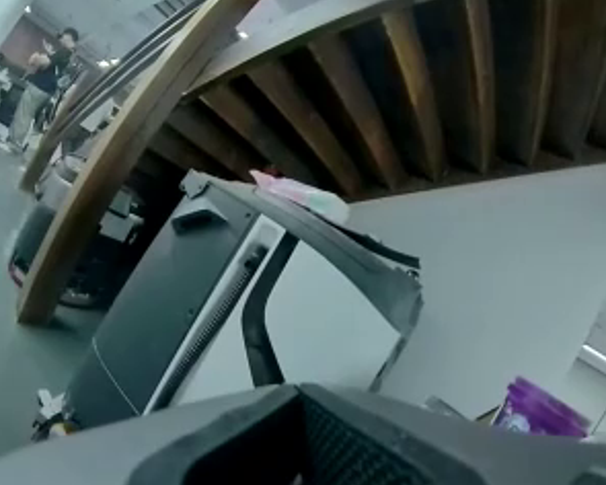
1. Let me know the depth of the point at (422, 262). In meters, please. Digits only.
1.7
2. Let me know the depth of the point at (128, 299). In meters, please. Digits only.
0.7
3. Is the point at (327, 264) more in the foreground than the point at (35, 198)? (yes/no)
yes
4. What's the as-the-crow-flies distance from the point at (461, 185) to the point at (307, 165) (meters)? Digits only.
1.0
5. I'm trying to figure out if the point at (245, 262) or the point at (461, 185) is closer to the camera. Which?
point at (245, 262)
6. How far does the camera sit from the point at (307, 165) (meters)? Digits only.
1.9
